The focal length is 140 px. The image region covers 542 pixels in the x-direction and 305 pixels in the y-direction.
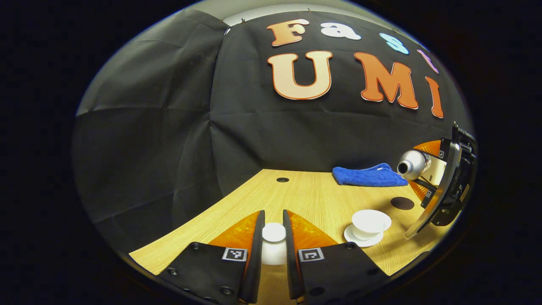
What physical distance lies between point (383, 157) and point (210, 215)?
0.80 m

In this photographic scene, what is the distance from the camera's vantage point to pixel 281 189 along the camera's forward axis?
49.1 cm

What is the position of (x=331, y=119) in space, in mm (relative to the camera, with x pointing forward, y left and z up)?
(572, -280, 191)

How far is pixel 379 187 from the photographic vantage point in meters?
0.41

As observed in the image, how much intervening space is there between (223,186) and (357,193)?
689 millimetres

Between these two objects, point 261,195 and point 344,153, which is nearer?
point 261,195

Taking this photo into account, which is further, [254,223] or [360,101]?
[360,101]

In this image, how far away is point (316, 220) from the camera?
0.28m

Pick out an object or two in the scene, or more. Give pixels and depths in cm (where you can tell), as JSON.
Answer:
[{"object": "dark round coaster", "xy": [402, 203]}, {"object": "open white teacup", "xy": [370, 221]}, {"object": "round white teacup lid", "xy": [273, 234], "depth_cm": 9.6}]

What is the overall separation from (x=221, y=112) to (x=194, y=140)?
0.22 metres

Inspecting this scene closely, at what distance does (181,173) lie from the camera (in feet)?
1.56

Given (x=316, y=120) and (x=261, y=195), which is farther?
(x=316, y=120)

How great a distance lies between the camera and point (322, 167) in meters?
0.67

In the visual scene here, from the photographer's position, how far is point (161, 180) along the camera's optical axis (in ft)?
1.23

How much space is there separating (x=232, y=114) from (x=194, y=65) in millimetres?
381

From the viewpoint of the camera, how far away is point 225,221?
0.903 feet

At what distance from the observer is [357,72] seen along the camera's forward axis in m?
0.43

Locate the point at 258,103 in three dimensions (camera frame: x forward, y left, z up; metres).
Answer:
(0.630, 0.065, 0.292)
